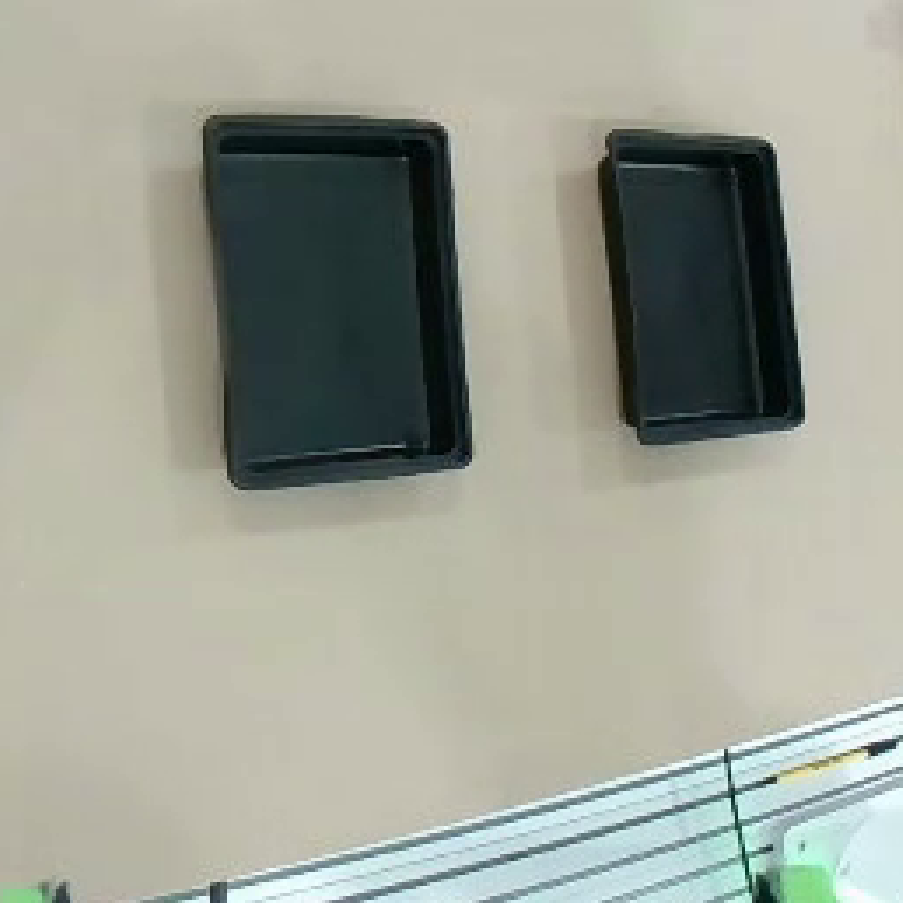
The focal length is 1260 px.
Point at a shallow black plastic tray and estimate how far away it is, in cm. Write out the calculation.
Position in the image: (691, 201)
Endpoints: (684, 138), (716, 434)
Size in pixels = √((716 − 684)² + (434 − 138)²) = 298 px
Physical size ≈ 18.8 cm
Depth = focal length × physical size ÷ size in pixels = 1260 × 18.8 ÷ 298 = 79.5 cm
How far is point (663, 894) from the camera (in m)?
0.958
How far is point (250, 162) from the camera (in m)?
0.644
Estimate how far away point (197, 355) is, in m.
0.636
